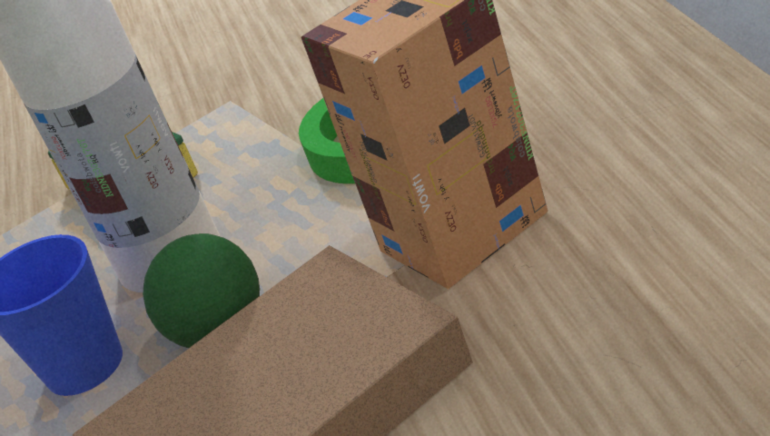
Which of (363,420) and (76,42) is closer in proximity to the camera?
(363,420)

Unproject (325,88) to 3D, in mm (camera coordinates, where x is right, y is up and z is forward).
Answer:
(-35, 75, 699)

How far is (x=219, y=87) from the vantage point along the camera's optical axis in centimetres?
103.2

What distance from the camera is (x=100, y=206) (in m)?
0.774

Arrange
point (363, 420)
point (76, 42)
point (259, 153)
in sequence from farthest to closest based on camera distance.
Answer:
point (259, 153) > point (76, 42) > point (363, 420)

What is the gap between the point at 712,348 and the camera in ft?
2.054

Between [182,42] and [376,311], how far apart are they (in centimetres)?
54.2

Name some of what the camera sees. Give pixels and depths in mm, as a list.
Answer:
- cup (61,322): 710 mm
- box (429,129): 675 mm

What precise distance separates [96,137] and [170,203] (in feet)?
0.230

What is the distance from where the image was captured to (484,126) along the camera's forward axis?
700 millimetres

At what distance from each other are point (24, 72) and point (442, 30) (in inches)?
10.02

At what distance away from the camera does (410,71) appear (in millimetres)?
653

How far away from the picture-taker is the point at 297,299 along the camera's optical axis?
0.700 meters

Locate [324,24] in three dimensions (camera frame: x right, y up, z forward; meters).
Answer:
(-0.035, 0.110, 0.688)

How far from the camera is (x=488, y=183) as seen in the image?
71.7 cm

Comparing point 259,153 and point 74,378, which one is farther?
point 259,153

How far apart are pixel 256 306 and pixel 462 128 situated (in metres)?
0.159

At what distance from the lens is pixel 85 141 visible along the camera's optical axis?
0.743 metres
